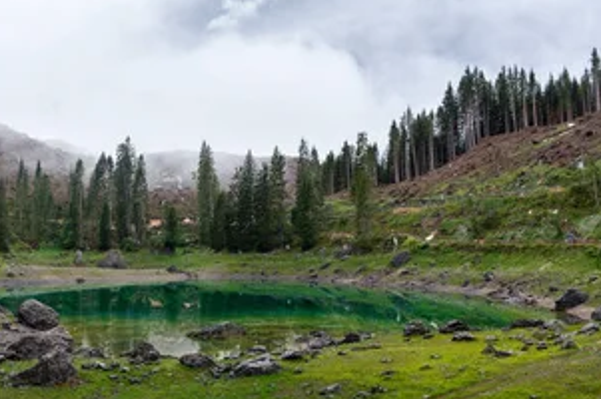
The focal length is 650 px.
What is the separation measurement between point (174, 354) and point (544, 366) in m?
28.4

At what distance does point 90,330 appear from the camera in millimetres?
69376

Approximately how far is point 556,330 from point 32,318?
4910 centimetres

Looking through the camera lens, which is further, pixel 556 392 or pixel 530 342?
pixel 530 342

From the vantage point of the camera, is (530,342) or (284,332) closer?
(530,342)

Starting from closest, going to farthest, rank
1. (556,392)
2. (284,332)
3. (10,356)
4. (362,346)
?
(556,392)
(10,356)
(362,346)
(284,332)

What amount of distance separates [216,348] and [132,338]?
1061 centimetres

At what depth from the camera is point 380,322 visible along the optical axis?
260 ft

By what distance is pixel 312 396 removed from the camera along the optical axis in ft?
127

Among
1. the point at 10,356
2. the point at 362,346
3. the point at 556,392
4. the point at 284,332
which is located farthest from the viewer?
the point at 284,332

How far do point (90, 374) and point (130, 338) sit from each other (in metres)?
22.2

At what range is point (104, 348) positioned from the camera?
57.4 meters

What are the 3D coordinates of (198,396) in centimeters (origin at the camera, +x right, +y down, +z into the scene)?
(-609, 1134, 3873)

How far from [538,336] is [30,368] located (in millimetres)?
37259

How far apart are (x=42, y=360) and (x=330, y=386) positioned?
17810 millimetres

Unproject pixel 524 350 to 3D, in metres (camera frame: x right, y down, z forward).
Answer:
(14.78, 10.02, 48.33)

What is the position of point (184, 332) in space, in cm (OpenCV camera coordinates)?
(-1248, 1392, 6950)

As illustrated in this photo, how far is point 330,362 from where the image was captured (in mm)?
47350

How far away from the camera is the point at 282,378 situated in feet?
141

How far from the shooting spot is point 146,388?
1605 inches

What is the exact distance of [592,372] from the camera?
39.7 m

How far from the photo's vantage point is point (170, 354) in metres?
55.5
